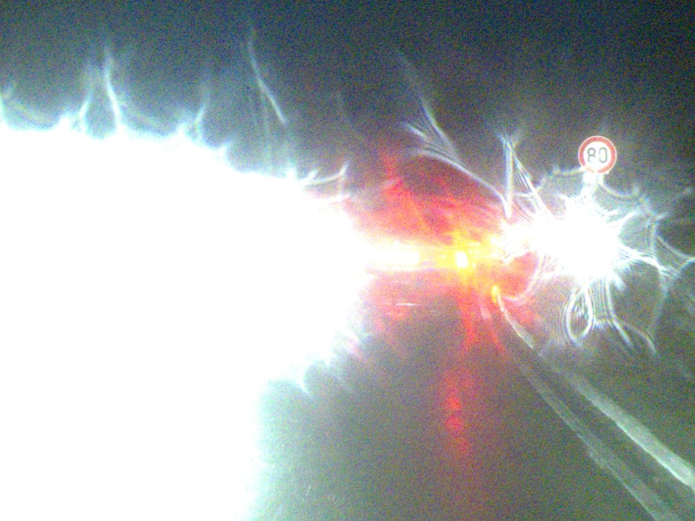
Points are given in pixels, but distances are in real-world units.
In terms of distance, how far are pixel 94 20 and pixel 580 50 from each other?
39.0 meters

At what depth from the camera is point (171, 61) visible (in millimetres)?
69970

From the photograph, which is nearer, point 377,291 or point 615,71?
point 377,291

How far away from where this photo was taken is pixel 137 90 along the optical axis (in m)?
70.0

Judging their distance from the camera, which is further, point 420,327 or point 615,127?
point 615,127

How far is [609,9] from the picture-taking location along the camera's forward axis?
1295 inches

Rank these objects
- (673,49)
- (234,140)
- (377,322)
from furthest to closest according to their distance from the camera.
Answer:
(234,140) > (673,49) > (377,322)

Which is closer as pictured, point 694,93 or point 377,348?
point 377,348

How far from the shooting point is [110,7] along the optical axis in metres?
69.7

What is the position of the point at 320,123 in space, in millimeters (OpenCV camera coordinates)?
(-308, -1523, 24244)

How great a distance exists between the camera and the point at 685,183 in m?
32.9

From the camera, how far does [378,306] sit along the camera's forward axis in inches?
964

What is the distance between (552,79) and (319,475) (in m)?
21.3

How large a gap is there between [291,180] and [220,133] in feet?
174

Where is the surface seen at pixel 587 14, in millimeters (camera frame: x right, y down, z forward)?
(3667, -3732, 33006)

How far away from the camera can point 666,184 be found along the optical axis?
32988 millimetres

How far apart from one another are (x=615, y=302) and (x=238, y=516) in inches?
894

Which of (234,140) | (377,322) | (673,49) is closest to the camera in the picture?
(377,322)

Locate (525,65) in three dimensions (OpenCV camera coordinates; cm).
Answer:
(272, -297, 3313)

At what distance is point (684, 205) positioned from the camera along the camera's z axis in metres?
32.9

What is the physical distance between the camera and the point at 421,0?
33.3m

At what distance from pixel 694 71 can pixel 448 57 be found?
3763mm

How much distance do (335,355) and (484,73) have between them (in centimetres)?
980
